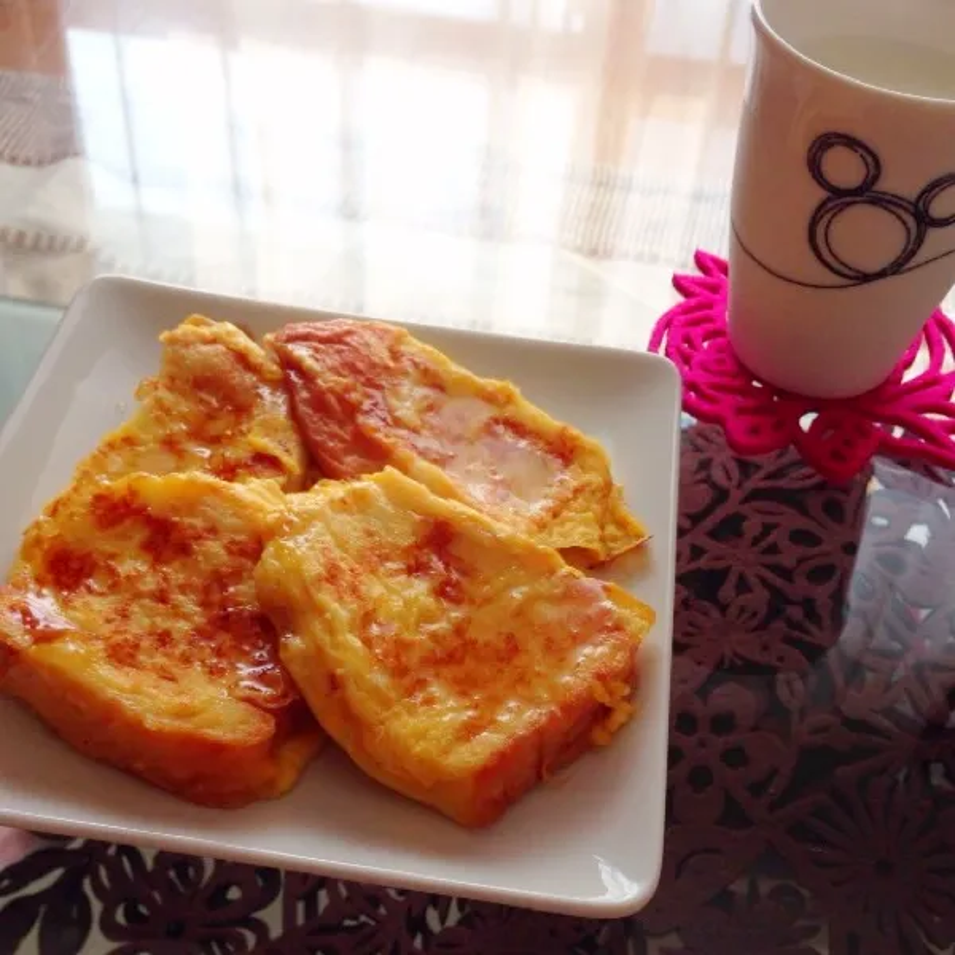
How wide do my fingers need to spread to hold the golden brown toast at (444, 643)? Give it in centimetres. 7.9
